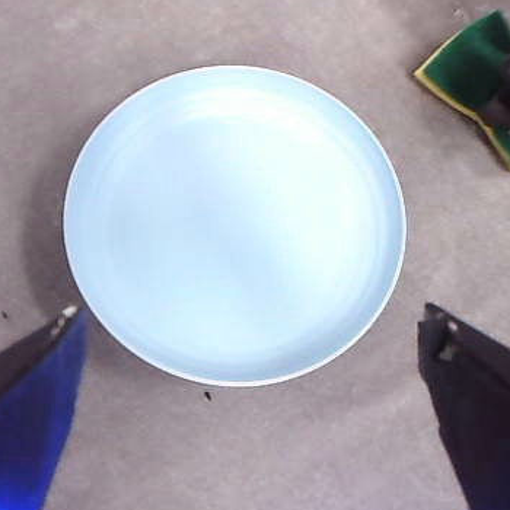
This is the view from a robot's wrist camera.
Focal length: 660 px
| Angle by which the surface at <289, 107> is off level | 34° |
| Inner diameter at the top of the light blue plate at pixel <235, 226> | 0.191 metres |
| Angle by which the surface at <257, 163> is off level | 1° |
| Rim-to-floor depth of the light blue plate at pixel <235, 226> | 0.020 metres |
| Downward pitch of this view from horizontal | 71° |
